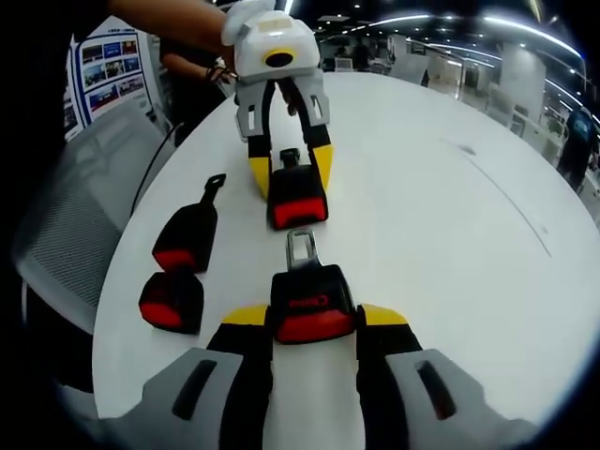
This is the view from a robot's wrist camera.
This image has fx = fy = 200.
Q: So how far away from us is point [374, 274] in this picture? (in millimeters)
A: Around 140 mm.
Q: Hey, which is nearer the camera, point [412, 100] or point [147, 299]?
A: Point [147, 299].
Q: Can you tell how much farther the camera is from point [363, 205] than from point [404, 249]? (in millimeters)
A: Around 42 mm.
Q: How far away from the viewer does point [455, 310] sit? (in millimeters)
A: Around 106 mm.
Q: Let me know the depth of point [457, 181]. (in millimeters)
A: Around 209 mm.
